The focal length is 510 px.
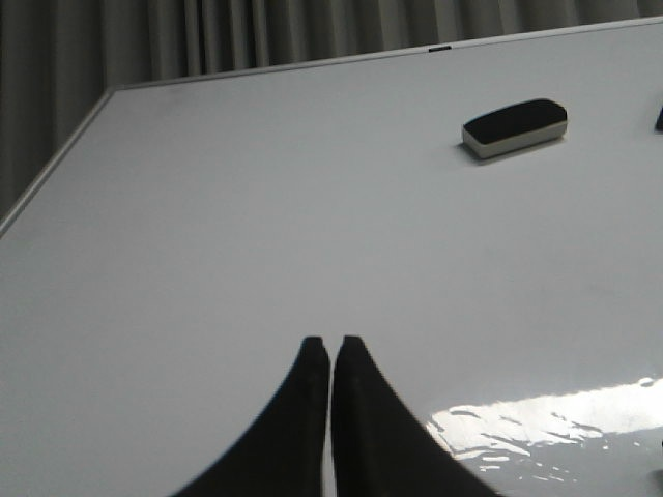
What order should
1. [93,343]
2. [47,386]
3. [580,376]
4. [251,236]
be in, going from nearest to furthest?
[580,376] → [47,386] → [93,343] → [251,236]

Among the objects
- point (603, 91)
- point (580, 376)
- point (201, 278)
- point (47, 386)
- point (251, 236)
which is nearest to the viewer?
point (580, 376)

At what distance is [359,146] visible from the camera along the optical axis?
25.18 inches

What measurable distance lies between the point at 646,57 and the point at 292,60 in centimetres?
52.9

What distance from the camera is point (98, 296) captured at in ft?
1.629

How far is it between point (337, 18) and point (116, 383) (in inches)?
26.96

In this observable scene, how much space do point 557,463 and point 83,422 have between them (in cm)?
33.7

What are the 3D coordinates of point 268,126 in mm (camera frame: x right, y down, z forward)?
(-89, -142, 716)

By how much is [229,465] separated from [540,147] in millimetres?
581

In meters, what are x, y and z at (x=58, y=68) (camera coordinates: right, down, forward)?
(-0.437, -0.254, 0.824)

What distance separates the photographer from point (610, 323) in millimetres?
393

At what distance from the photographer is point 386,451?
0.232 feet

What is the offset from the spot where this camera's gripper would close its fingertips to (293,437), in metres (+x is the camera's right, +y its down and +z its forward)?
(-0.005, -0.003, -0.043)

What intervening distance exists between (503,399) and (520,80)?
0.502 metres

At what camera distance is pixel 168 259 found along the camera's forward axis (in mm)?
525

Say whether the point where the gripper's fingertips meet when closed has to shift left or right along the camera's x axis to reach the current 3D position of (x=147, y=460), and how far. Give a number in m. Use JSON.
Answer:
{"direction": "left", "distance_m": 0.129}

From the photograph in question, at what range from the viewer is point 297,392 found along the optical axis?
0.087m

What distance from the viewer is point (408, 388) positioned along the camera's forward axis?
14.74 inches

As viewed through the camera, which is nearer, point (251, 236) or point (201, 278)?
point (201, 278)

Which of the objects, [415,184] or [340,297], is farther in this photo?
[415,184]

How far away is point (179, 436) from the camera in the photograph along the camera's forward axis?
37.2 cm

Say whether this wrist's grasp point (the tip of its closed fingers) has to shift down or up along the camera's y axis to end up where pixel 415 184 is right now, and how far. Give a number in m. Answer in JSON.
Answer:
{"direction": "up", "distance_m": 0.080}

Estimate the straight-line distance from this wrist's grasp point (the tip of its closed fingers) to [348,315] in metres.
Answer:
0.320

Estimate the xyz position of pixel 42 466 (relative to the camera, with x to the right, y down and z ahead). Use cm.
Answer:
(-20.7, 17.1, 36.9)

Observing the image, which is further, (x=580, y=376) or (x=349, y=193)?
(x=349, y=193)

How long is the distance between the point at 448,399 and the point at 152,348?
0.809 feet

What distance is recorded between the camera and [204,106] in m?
0.797
